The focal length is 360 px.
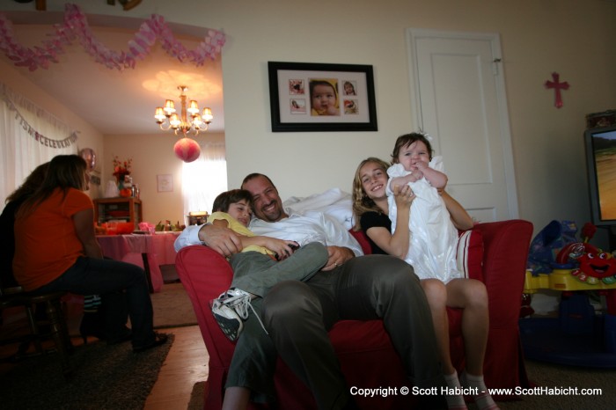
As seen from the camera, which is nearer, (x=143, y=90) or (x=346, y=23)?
(x=346, y=23)

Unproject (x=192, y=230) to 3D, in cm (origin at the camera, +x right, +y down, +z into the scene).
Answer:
(-52, 12, 162)

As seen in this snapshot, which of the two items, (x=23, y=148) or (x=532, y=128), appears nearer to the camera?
(x=532, y=128)

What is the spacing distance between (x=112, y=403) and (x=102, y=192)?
580 centimetres

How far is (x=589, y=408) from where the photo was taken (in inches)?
52.2

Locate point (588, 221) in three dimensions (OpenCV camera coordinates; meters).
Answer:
(2.43, 0.14, 3.12)

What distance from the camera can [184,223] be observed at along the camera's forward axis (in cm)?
703

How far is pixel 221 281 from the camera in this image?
1.32 meters

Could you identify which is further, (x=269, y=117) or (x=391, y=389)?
(x=269, y=117)

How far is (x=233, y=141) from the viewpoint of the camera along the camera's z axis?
2586 millimetres

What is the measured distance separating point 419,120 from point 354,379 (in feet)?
7.05

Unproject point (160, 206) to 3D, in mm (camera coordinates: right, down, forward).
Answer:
(-2860, 26, 6984)

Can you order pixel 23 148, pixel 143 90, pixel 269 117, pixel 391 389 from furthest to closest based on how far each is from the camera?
pixel 143 90 > pixel 23 148 > pixel 269 117 > pixel 391 389

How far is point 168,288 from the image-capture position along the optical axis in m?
5.39

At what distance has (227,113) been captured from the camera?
2.61 meters

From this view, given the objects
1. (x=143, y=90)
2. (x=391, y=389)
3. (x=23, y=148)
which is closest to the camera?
(x=391, y=389)

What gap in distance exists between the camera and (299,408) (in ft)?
4.22

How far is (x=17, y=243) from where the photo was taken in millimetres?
2162

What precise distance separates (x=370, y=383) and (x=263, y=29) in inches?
97.2

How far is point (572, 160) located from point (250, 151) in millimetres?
2780

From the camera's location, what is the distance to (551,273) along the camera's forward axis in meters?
1.96

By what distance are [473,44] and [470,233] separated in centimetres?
220

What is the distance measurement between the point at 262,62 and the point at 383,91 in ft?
3.17
